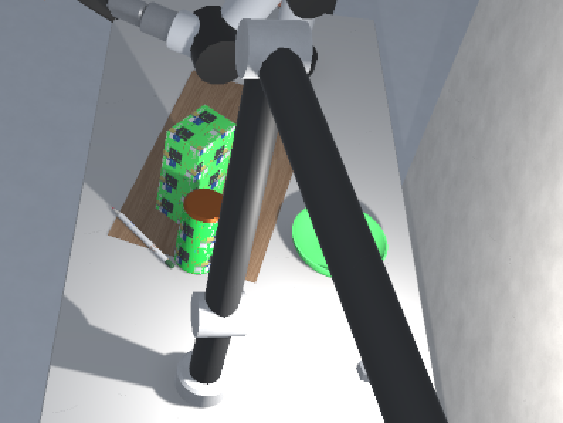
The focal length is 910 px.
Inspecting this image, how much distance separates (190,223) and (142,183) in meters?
0.213

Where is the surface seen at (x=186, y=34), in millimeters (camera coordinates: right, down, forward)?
(-148, -275, 1408)

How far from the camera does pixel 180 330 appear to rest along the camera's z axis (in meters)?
1.274

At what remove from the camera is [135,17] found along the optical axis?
1.424m

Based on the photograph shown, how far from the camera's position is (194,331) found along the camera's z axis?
1101mm

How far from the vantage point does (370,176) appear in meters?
1.570

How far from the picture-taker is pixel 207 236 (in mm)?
1282

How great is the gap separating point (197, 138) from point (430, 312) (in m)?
0.844

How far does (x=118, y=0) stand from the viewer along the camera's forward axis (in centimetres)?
141.9

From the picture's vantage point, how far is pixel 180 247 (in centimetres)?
131.7

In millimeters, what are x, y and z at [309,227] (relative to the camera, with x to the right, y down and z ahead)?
(43, 25, 1440)

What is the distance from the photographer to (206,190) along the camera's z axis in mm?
1296

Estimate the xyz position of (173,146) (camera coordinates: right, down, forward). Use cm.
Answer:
(-15.6, -9.4, 131.3)

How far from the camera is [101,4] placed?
1.492 metres
